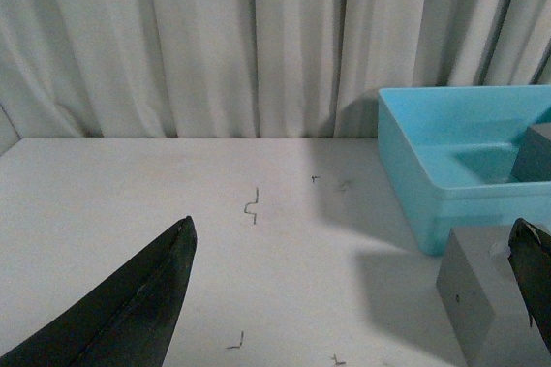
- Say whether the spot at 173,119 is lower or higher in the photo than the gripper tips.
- higher
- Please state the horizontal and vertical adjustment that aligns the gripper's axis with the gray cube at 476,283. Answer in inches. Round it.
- right by 5 inches, down by 7 inches
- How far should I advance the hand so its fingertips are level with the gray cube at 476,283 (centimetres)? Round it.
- approx. 13 centimetres
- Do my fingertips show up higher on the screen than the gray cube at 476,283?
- yes
